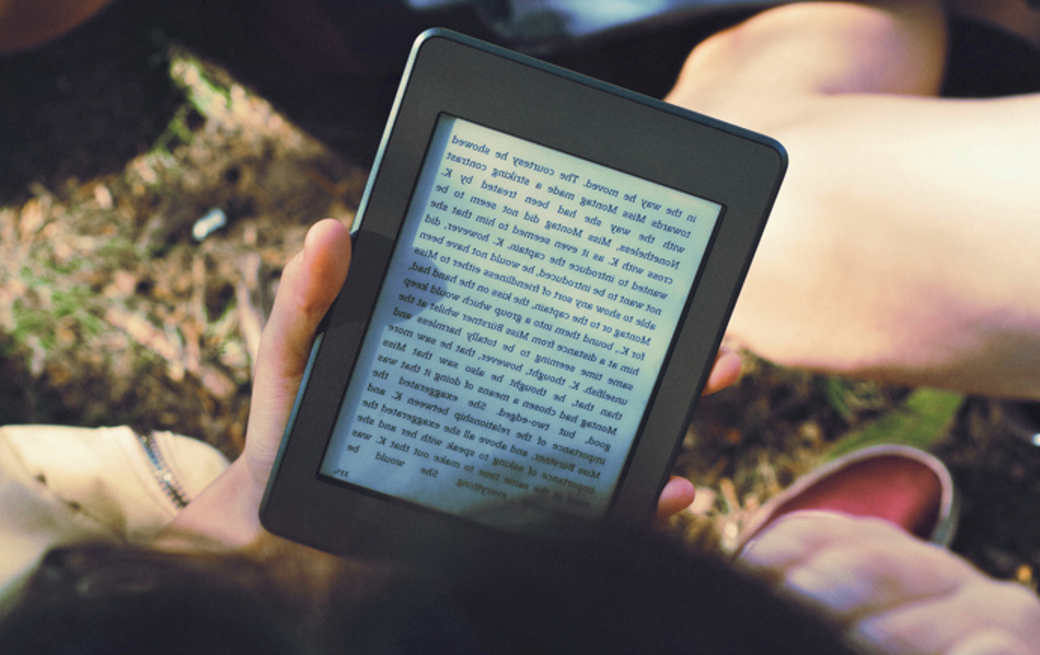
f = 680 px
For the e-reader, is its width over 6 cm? yes
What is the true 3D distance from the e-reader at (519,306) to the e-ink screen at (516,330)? 0.7 cm
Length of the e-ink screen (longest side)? 12.5 cm
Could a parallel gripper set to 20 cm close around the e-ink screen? yes
